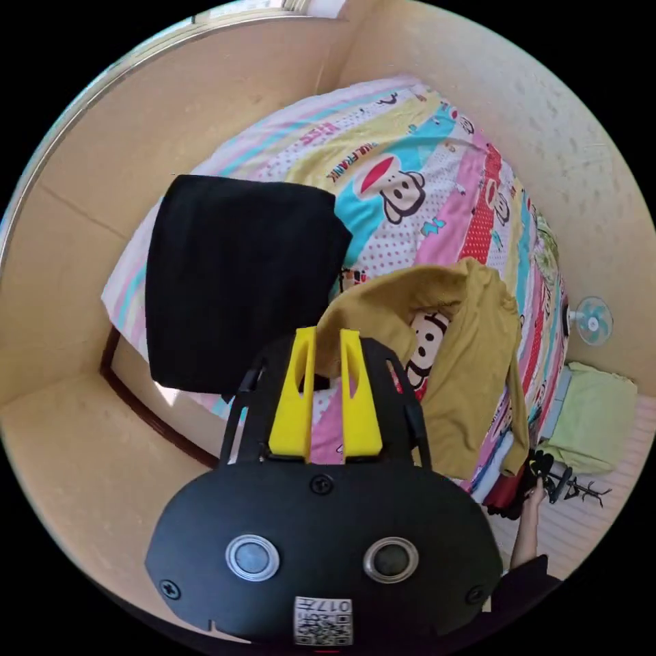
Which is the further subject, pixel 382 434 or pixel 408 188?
pixel 408 188

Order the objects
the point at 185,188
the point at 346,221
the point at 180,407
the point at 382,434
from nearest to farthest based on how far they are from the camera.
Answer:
the point at 382,434, the point at 185,188, the point at 346,221, the point at 180,407

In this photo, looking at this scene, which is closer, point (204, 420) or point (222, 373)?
point (222, 373)

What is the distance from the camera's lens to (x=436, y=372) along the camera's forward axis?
0.440 m

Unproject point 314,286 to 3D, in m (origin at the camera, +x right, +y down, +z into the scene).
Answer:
(-0.026, -0.075, 0.294)

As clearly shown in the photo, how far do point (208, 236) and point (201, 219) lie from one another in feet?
0.110

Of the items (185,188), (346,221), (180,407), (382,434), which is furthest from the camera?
(180,407)

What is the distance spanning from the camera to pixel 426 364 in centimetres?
44.1

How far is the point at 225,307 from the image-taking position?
272 mm

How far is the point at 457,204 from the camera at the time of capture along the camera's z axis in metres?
0.431

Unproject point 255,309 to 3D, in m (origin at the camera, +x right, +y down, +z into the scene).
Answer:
(-0.118, -0.040, 0.284)

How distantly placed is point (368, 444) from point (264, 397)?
1.84 inches

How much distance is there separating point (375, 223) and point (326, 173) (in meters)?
0.156

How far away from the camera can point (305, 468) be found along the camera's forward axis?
0.164ft

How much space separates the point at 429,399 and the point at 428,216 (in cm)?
48.1

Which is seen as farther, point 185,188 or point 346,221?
point 346,221

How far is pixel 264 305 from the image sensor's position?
28.6cm

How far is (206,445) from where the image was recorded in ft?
3.169

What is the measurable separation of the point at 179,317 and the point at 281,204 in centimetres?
24.5

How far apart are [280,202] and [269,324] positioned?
20.1 cm

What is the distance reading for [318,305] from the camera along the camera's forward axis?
0.993 ft

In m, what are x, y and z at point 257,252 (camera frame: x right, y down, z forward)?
(-0.112, -0.126, 0.267)

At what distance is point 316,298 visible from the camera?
0.299m
